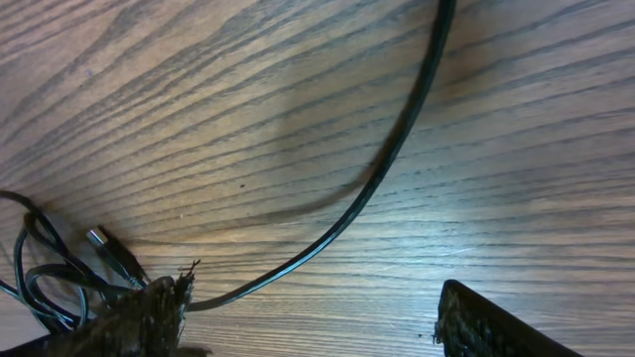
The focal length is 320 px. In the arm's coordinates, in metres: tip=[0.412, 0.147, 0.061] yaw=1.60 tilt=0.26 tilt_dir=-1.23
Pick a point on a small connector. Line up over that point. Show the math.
Small connector: at (115, 254)
Spot straight below the gripper: (349, 185)
Gap right in the picture ~ -0.155 m
Gap up in the picture ~ -0.075 m
Picture right, in the arm's axes = (cos(yaw), sin(yaw)) = (cos(1.60), sin(1.60)) = (-0.029, 1.000)
Picture up, in the arm's axes = (-sin(yaw), cos(yaw)) = (-1.000, -0.029)
Move = gap right * picture right + gap up * picture up = -0.155 * (-0.029, 1.000) + (-0.075) * (-1.000, -0.029) = (0.079, -0.153) m
Target = tip + move = (0.412, 0.147) + (0.079, -0.153) = (0.491, -0.006) m
Length of the move = sqrt(0.079**2 + (-0.153)**2) = 0.172 m
Lined up before the move (within 0.02 m)? 0.172 >= 0.02, so no
